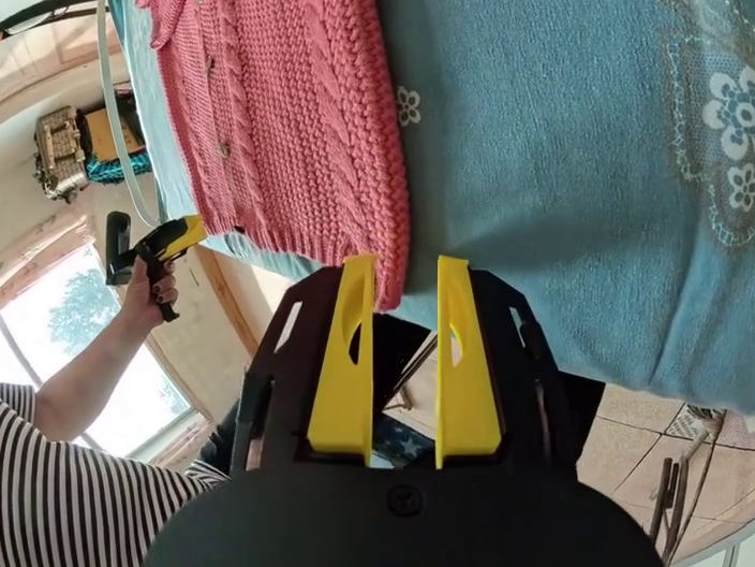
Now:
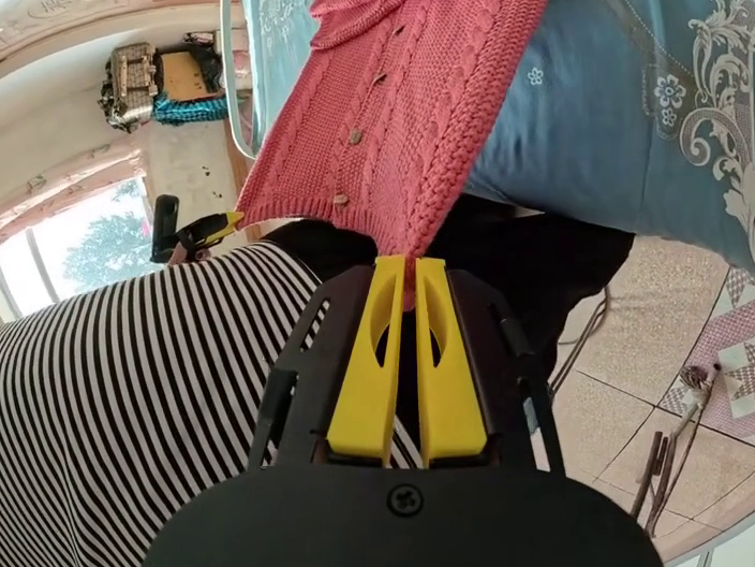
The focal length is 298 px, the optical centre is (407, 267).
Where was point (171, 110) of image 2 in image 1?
[103, 171]
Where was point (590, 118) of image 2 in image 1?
[546, 192]
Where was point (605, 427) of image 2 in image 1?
[609, 456]
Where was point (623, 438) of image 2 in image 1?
[631, 463]
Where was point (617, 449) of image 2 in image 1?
[625, 472]
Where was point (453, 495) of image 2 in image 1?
on the gripper
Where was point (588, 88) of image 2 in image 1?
[534, 115]
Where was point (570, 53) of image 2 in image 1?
[476, 31]
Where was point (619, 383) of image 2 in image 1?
[618, 417]
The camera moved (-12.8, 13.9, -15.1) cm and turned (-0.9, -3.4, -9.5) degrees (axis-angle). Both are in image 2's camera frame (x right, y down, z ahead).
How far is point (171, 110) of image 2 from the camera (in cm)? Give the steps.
Same point in image 1: (103, 171)
Lens distortion: too large to triangulate
Estimated depth ~ 155.0 cm
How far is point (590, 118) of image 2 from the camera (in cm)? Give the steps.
Same point in image 1: (546, 192)
Lens distortion: too large to triangulate
Estimated depth ~ 26.9 cm
